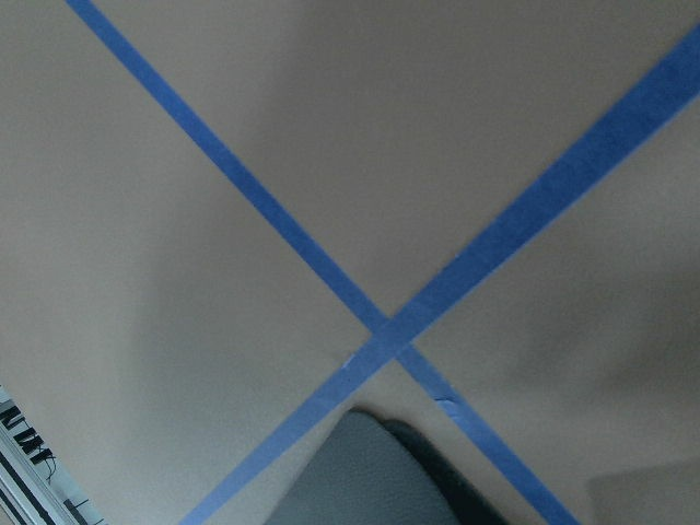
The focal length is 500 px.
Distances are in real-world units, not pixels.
Euclidean point <421, 462>–point <692, 431>	8.8 cm.
camera-nearest of point <195, 354> and point <692, 431>	Point <692, 431>.
point-to-point distance point <680, 505>–point <195, 354>	19.7 cm.
point <505, 155> depth from viewpoint	12.4 cm.
